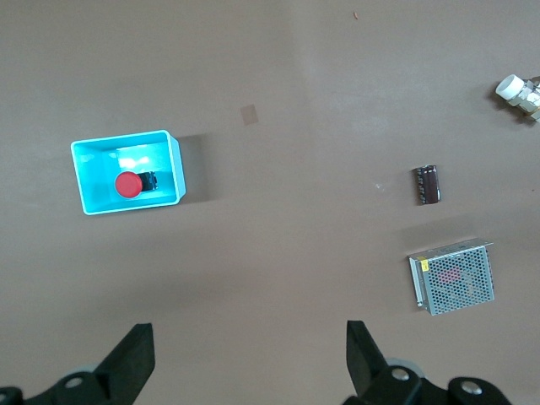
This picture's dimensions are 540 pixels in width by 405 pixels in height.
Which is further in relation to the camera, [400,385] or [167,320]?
[167,320]

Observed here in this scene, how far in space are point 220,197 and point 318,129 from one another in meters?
0.20

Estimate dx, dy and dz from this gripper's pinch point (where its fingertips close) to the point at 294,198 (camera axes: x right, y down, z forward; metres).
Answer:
(0.046, -0.075, 0.389)

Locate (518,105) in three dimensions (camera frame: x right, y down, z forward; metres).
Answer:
(0.401, -0.164, 0.529)

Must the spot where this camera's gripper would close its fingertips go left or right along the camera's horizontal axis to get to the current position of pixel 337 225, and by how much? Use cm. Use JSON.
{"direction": "right", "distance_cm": 12.0}

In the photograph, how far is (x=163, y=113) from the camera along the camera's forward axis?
0.53 m

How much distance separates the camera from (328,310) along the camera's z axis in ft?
1.90

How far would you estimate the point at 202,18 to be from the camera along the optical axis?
0.52 meters

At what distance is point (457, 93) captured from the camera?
0.54 meters

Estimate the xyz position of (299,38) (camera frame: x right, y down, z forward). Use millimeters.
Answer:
(44, -269, 521)

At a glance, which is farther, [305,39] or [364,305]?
[364,305]

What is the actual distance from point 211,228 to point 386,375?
473 millimetres

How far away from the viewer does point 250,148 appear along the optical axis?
54.2 centimetres

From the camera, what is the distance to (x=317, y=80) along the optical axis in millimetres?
530

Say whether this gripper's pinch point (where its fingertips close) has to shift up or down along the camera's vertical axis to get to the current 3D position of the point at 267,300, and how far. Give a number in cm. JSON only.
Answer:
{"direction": "down", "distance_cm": 10.4}

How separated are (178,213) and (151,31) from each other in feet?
0.97

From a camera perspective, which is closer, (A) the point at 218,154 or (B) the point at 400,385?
(B) the point at 400,385

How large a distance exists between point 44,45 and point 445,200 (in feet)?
2.31

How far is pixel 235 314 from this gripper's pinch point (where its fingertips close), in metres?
0.44

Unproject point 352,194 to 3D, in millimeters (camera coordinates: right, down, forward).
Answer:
(135, -20, 554)

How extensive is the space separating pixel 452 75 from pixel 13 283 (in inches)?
32.48

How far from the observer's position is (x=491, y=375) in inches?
23.60

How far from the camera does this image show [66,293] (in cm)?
56.8

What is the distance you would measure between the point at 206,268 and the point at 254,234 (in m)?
0.10

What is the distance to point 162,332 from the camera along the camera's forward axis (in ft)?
1.90
